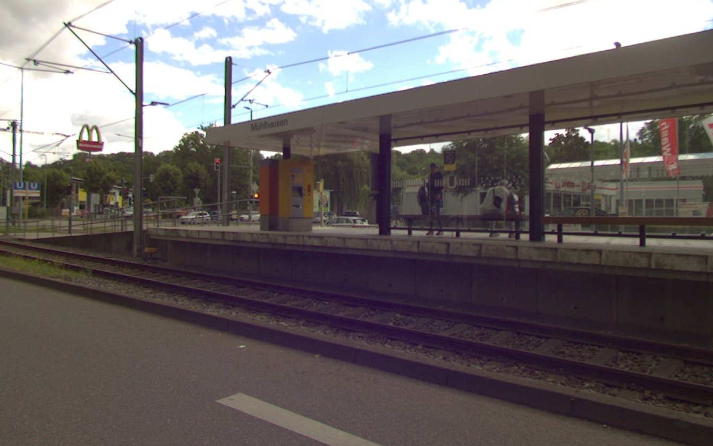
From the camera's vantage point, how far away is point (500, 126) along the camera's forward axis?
11.6m

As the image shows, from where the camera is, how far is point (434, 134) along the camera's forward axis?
41.6ft

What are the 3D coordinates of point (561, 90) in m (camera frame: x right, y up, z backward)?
(3.18, 2.00, -8.25)

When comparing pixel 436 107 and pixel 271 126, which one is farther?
pixel 271 126

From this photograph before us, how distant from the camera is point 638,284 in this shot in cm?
745

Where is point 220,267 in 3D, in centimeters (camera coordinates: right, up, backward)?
(-371, -117, -1459)

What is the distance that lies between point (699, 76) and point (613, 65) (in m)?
1.23

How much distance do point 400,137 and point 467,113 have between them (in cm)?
335

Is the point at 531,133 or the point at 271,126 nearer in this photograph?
the point at 531,133

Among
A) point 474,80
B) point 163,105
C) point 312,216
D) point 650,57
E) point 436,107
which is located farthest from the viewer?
point 163,105

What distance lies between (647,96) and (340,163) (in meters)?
70.4

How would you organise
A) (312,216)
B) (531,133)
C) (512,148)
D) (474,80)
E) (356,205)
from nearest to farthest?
(474,80) → (531,133) → (312,216) → (512,148) → (356,205)

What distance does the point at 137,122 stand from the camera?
18159 millimetres

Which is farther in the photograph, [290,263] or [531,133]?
[290,263]

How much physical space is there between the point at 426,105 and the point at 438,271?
9.61 ft

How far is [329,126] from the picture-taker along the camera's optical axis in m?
11.6

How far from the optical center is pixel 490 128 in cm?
1169

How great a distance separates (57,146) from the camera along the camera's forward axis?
44.3 m

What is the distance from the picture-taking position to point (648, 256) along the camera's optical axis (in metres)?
6.77

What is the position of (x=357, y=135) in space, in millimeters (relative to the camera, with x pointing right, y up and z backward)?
(13, 2039, -12719)

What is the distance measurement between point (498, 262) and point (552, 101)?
116 inches

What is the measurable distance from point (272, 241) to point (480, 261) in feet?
16.8

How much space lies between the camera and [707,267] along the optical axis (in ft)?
20.9
